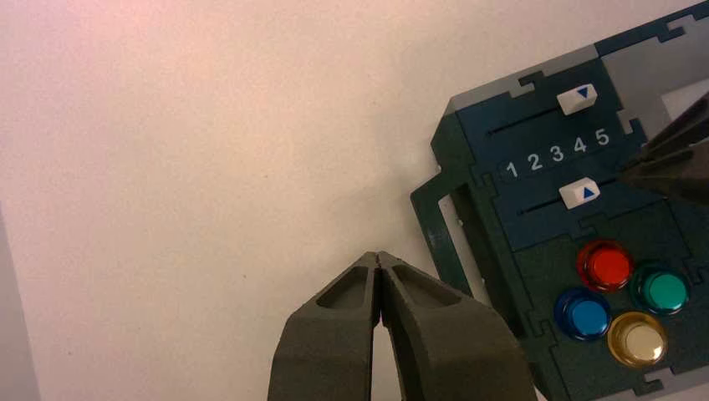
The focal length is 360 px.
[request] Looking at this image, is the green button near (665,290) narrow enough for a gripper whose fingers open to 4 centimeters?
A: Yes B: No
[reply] A
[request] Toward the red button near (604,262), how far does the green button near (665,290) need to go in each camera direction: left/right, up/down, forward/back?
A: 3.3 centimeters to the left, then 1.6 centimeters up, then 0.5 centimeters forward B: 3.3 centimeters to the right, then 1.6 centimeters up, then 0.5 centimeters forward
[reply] A
